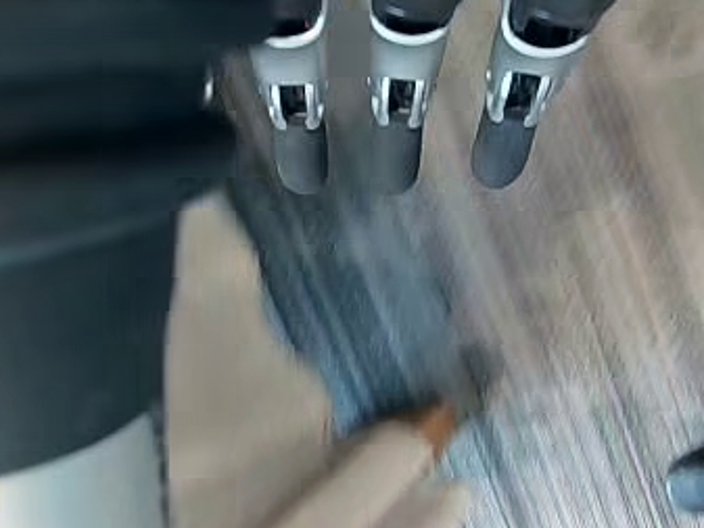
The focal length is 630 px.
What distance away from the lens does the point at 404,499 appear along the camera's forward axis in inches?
19.08

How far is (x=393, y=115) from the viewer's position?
0.534 feet

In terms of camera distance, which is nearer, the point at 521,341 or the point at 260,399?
the point at 260,399

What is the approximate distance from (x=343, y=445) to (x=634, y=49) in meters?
0.41

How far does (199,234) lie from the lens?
1.381 feet

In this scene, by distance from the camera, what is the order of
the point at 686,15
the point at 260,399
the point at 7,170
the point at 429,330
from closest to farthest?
the point at 7,170
the point at 260,399
the point at 686,15
the point at 429,330

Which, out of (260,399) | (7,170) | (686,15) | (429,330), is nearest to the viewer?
(7,170)

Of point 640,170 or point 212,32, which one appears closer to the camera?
point 212,32

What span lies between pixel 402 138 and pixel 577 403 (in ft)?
1.74

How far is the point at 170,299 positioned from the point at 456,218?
23.07 inches

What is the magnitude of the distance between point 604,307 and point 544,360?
7.8 cm

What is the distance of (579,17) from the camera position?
0.11 meters

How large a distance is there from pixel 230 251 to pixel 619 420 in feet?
1.39

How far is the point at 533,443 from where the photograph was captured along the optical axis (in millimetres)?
648

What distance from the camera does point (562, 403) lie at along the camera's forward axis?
630 millimetres

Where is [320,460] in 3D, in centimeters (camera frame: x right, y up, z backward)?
(-2.2, -14.0, -43.5)

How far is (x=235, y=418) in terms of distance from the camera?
15.49 inches

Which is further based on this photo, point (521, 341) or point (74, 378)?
point (521, 341)

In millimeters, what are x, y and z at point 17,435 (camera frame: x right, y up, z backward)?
(-32, -17, -59)

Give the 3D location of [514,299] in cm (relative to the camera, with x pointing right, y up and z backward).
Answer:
(16.4, -3.6, -63.1)

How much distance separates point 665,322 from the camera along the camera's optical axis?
0.58m

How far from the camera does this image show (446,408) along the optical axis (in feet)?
2.22

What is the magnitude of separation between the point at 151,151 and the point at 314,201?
642mm
